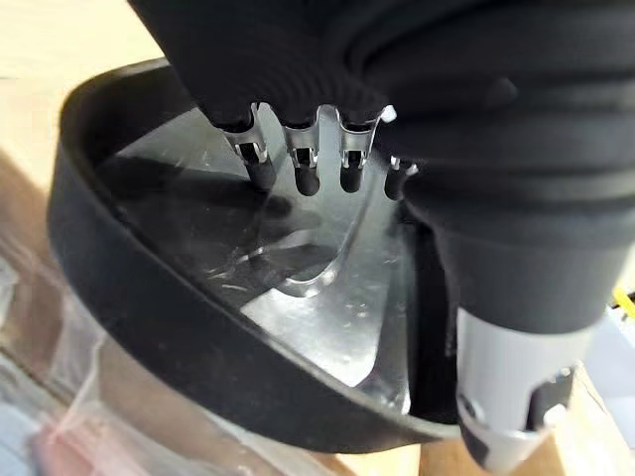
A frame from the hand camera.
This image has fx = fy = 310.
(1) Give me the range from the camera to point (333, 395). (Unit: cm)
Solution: approx. 8.3 cm
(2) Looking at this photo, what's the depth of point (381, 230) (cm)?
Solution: approx. 21.3 cm
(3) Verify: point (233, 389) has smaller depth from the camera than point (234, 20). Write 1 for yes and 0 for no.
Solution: 0
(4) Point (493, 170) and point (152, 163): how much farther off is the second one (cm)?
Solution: approx. 8.8 cm
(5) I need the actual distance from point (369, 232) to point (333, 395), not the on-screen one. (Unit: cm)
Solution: approx. 13.6 cm
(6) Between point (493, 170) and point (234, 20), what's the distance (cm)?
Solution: approx. 5.5 cm
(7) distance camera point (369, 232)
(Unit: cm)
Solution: approx. 20.5 cm
